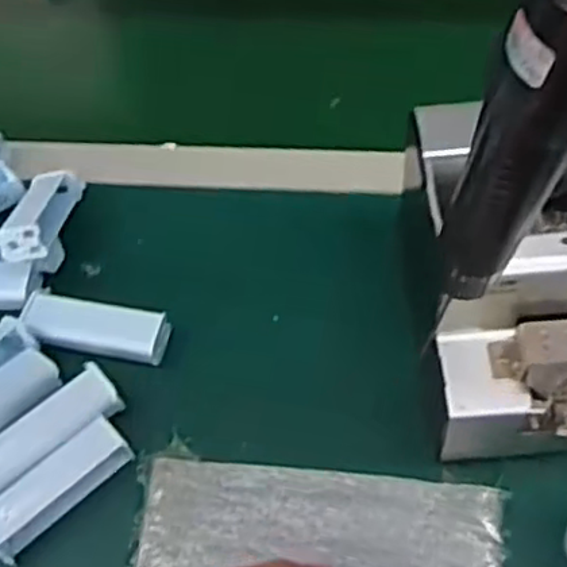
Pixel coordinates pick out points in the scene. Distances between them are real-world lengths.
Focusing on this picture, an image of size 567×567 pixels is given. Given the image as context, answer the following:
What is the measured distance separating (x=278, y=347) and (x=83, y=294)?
170 millimetres

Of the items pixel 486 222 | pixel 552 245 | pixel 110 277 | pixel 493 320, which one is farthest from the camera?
pixel 110 277

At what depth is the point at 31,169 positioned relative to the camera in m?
0.712

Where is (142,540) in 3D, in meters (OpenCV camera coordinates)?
(-0.089, 0.163, 0.528)

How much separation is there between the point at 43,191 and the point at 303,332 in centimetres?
23.3

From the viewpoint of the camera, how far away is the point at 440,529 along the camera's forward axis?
521 millimetres

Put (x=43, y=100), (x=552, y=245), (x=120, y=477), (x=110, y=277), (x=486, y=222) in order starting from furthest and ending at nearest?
(x=43, y=100)
(x=110, y=277)
(x=120, y=477)
(x=552, y=245)
(x=486, y=222)

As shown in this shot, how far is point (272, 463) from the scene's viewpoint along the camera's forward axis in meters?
0.553

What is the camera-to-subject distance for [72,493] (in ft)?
1.795

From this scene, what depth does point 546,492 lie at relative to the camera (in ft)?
1.709

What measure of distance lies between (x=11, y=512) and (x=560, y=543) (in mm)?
345

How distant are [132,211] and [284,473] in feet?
0.841

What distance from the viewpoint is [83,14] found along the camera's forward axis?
209.8 cm

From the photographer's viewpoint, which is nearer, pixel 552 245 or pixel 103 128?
pixel 552 245

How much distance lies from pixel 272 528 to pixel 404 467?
95 mm

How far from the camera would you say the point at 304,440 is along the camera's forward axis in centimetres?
55.8

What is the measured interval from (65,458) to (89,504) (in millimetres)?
37

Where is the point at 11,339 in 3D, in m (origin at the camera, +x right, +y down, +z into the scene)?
(-0.192, 0.040, 0.591)

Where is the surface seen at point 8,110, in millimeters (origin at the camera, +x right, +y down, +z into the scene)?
(-706, -446, 2144)

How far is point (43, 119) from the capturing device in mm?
2209

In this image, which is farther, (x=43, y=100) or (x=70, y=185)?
(x=43, y=100)

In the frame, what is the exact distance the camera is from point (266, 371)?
22.81 inches

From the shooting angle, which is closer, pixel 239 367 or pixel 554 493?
pixel 554 493
